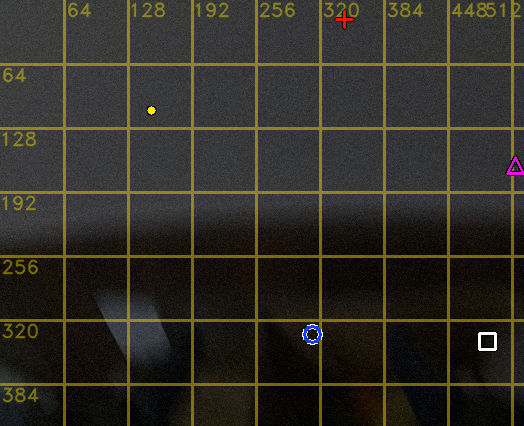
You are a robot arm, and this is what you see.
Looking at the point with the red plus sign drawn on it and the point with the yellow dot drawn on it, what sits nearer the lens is the point with the red plus sign drawn on it.
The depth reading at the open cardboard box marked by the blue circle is 0.23 m.
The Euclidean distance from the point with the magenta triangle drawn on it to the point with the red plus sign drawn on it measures 0.22 m.
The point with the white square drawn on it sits 0.21 m from the camera.
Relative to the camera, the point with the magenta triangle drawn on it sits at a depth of 0.21 m.
